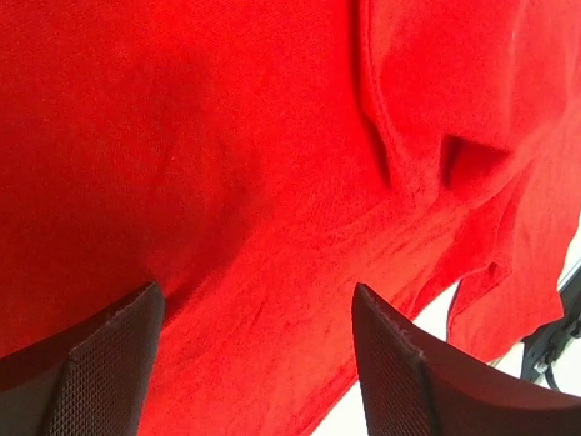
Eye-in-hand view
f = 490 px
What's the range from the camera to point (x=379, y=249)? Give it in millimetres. Around 217 millimetres.
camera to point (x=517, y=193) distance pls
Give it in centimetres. Around 27.2 centimetres.
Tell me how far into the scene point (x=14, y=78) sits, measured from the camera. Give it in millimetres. Around 103 millimetres.
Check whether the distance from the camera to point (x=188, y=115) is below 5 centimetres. No.
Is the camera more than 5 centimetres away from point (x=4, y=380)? Yes.
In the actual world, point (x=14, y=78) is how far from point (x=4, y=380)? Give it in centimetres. Around 6.5 centimetres.
